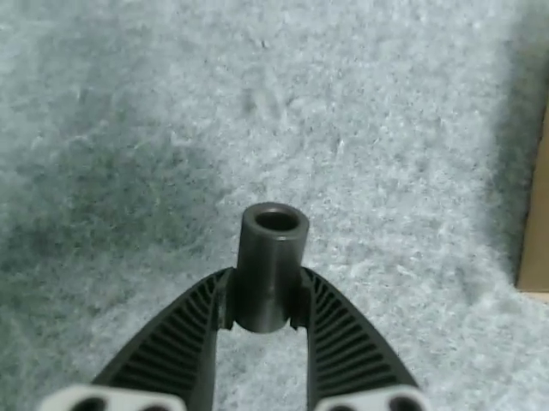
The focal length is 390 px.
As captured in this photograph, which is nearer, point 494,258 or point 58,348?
point 58,348

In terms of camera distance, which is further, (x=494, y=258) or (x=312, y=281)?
(x=494, y=258)

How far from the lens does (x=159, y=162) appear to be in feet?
0.624

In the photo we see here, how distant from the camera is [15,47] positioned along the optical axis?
19.7 cm

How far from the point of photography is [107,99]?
7.67 inches

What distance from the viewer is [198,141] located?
0.638 ft

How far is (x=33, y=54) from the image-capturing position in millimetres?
197

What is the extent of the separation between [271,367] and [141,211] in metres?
0.094

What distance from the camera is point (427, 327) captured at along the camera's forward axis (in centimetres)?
18.4

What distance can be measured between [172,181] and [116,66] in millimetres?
69

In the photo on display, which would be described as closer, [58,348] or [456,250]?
[58,348]

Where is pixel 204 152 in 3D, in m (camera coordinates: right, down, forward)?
(-0.040, -0.027, 0.193)

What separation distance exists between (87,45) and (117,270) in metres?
0.118

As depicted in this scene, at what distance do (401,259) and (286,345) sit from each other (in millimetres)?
69

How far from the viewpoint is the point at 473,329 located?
18.6 cm

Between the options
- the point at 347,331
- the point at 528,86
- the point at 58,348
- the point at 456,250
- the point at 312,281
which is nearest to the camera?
the point at 347,331

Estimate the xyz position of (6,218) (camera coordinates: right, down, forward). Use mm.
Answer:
(-127, 6, 177)

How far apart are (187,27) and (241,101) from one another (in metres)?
0.051

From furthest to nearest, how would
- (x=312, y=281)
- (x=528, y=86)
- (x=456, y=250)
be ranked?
(x=528, y=86) > (x=456, y=250) > (x=312, y=281)

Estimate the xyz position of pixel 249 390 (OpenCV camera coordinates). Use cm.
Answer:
(-1.5, 8.1, 17.0)

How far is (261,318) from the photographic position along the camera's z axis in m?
0.116

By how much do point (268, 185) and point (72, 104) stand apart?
105 millimetres

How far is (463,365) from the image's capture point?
182mm
